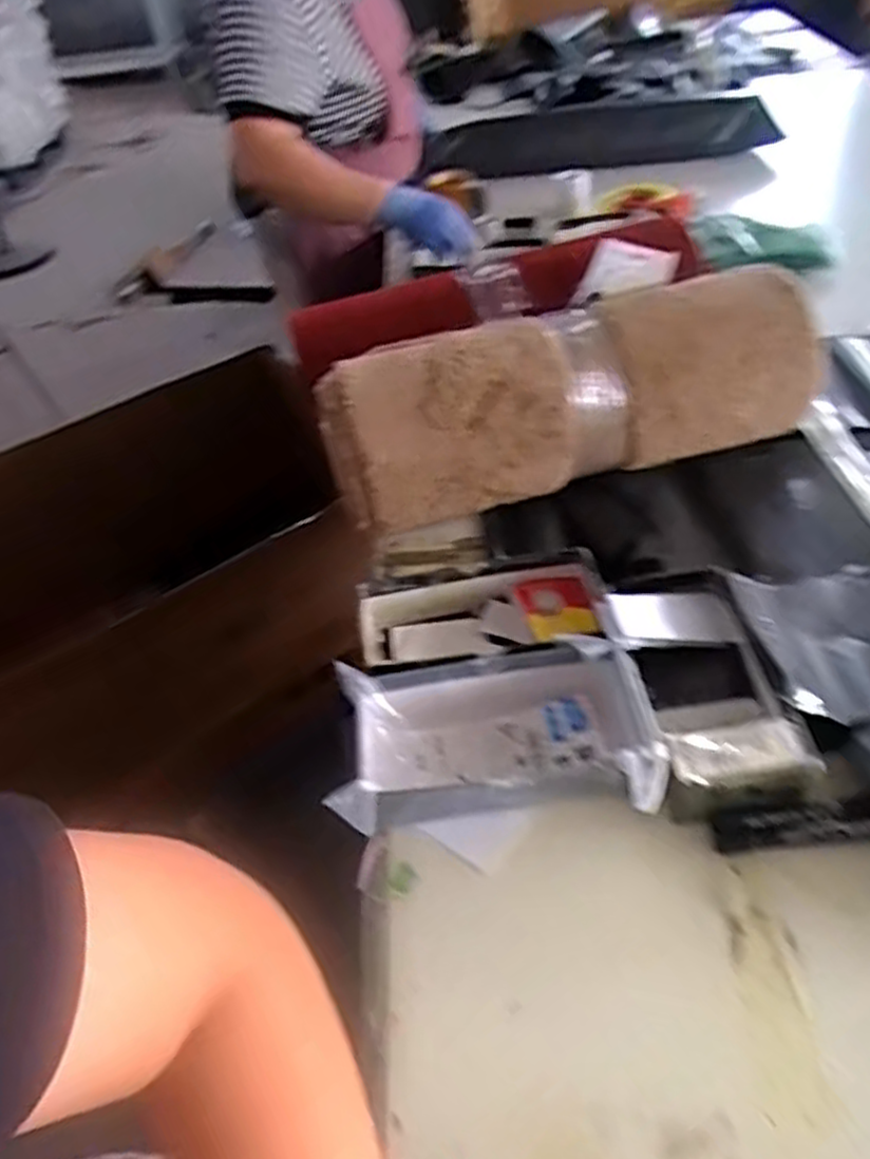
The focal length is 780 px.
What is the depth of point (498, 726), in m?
0.59
